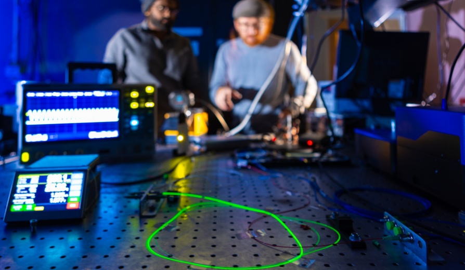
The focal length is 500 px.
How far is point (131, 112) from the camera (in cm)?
129.0
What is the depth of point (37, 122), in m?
1.183
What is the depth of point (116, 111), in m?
1.273
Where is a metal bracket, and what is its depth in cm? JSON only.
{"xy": [412, 240], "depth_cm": 68.5}
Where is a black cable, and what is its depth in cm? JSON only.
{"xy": [146, 179], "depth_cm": 105.3}
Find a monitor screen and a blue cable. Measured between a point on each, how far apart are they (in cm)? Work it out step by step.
Monitor screen: at (70, 115), depth ~ 122.2 cm
Blue cable: at (378, 214), depth ~ 80.0 cm
Offset across the image ~ 65.0 cm
Depth offset = 122.2 - 80.0 = 42.2 cm
Total distance = sqrt(offset across the image**2 + depth offset**2) = sqrt(65.0**2 + 42.2**2) = 77.5 cm
